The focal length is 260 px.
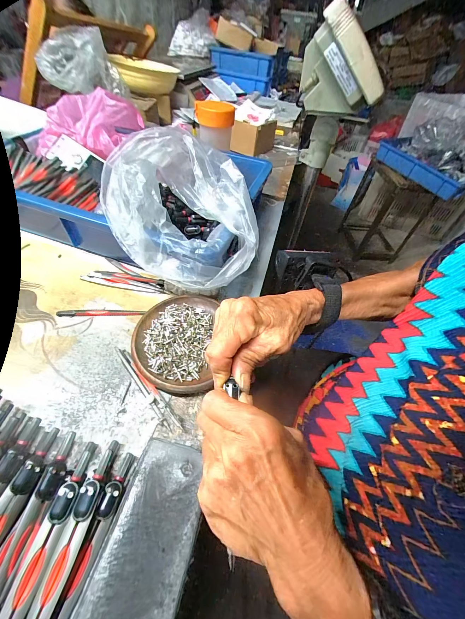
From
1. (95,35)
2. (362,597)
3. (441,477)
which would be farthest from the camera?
(95,35)

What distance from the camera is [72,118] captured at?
0.443 metres

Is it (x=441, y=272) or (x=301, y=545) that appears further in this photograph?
(x=441, y=272)

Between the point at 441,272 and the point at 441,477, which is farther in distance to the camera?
the point at 441,272

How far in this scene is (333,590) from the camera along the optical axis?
135 mm

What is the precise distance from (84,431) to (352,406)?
0.243 m

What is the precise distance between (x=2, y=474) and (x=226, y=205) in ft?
1.079

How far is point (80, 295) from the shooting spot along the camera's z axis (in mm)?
328

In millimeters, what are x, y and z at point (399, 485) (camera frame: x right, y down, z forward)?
(113, 119, 175)

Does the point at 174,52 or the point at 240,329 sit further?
the point at 174,52

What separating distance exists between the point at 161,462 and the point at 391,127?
2647mm

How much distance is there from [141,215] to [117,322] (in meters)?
0.126

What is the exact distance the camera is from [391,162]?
3.888 ft

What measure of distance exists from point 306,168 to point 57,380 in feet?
2.279

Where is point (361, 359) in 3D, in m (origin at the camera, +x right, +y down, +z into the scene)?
(0.126, 0.049, 0.254)

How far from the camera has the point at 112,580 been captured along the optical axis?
165 millimetres

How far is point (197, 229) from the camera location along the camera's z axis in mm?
364

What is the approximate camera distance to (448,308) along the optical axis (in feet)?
0.658

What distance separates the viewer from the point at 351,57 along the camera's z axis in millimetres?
407

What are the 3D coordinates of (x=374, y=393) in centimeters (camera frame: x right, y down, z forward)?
(12.1, 7.1, 22.0)

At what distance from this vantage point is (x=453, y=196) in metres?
1.077

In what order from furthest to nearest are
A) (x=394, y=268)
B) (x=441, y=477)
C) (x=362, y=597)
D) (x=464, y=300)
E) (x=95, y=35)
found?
1. (x=394, y=268)
2. (x=95, y=35)
3. (x=464, y=300)
4. (x=441, y=477)
5. (x=362, y=597)

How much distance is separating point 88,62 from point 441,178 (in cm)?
126.2
